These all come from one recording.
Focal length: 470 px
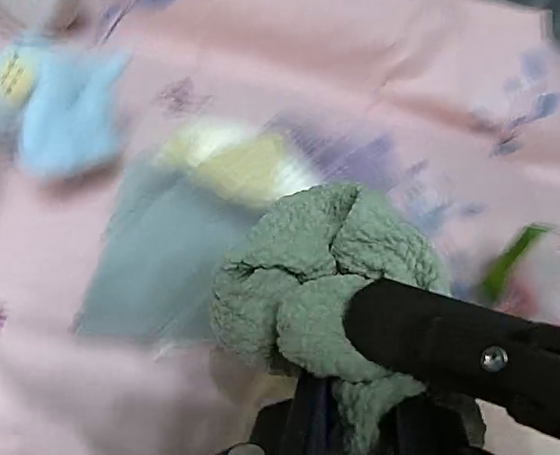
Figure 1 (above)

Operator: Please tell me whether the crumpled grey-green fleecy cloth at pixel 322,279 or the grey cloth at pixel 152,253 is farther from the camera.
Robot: grey cloth
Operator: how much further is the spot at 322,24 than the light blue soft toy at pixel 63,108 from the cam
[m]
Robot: 0.297
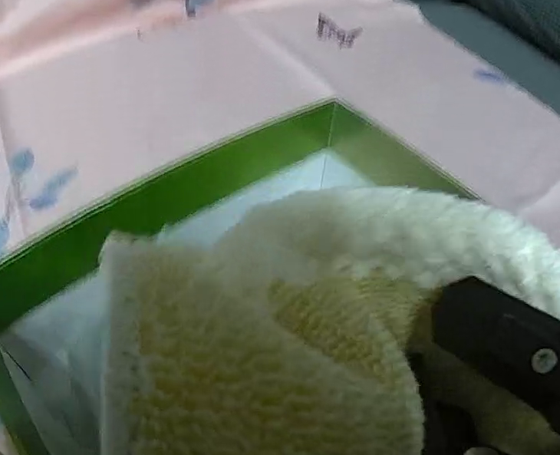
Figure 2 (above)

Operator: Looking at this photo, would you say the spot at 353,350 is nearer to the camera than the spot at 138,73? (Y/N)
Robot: Y.
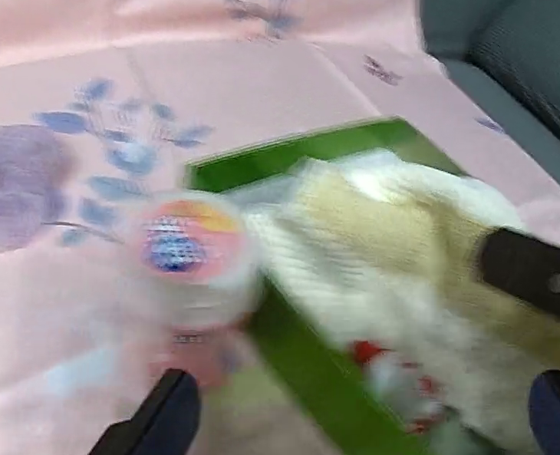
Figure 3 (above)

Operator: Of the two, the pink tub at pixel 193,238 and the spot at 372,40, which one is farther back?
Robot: spot at 372,40
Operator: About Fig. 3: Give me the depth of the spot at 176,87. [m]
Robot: 0.459
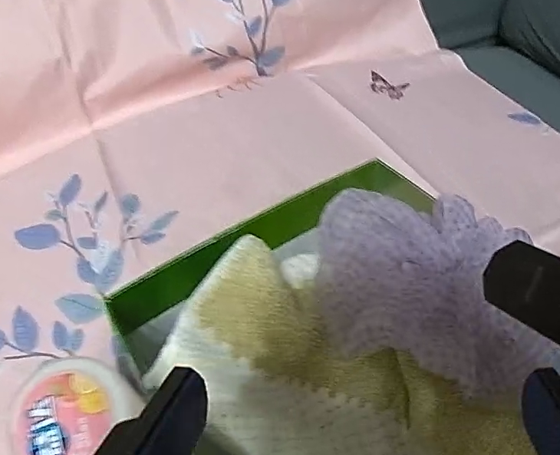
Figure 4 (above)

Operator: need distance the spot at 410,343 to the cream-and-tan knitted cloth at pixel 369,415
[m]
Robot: 0.047
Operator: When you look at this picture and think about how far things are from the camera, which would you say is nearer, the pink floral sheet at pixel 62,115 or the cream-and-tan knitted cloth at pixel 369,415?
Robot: cream-and-tan knitted cloth
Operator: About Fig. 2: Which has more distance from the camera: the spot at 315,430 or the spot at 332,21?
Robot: spot at 332,21
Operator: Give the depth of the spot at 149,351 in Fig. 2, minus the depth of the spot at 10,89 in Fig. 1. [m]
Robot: -0.164
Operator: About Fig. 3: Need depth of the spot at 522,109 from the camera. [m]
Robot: 0.715
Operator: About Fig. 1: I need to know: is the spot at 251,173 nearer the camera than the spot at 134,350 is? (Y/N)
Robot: N.
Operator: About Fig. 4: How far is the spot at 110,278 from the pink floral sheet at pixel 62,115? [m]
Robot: 0.271
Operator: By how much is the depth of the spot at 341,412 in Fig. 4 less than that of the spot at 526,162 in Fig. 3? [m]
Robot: 0.380
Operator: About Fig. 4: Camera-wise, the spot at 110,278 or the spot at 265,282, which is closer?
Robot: spot at 265,282
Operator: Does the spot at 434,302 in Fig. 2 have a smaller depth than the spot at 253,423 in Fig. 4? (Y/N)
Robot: Y.
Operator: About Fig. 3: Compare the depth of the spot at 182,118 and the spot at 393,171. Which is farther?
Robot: spot at 182,118
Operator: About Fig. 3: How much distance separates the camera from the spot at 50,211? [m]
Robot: 0.324
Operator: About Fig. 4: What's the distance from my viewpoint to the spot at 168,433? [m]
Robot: 0.091
